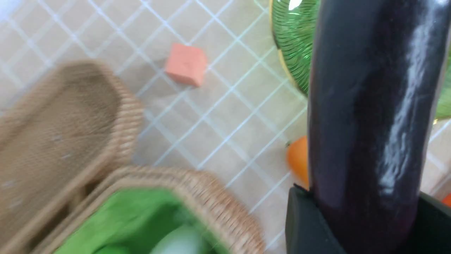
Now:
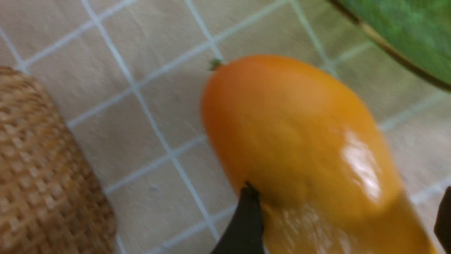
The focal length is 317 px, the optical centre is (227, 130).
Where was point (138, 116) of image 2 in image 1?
[255, 176]
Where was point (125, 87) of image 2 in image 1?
[245, 164]
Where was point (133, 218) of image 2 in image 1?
[266, 225]
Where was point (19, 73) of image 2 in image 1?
[201, 171]
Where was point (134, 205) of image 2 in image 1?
[265, 219]
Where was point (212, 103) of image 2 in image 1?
[293, 160]
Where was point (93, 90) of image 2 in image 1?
[231, 170]
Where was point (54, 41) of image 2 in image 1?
[208, 153]
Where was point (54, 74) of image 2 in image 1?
[212, 168]
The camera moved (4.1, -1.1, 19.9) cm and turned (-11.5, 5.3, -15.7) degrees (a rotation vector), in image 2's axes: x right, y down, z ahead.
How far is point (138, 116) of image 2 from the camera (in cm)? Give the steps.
Same point in image 1: (255, 176)
Lens distortion: small
With the camera's turn undone = (255, 176) rotated by (11.5, -5.3, 15.7) degrees = (221, 115)
Shift in x = 221 - 138 = 83 px
Pixels from centre = 221 - 227 = -6 px
Depth = (focal length * move right - pixels from centre * move ahead) / shift = (317 * 4.1 - (-6) * 19.9) / 83 = (1299.7 - (-119.4)) / 83 = 1419.1 / 83 = 17.1 cm
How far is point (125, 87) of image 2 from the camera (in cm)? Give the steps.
Same point in image 1: (245, 164)
Lens distortion: small
With the camera's turn undone = (245, 164) rotated by (11.5, -5.3, 15.7) degrees = (215, 100)
Shift in x = 215 - 125 = 90 px
Pixels from centre = 215 - 227 = -12 px
Depth = (focal length * move right - pixels from centre * move ahead) / shift = (317 * 4.1 - (-12) * 19.9) / 90 = (1299.7 - (-238.8)) / 90 = 1538.5 / 90 = 17.1 cm
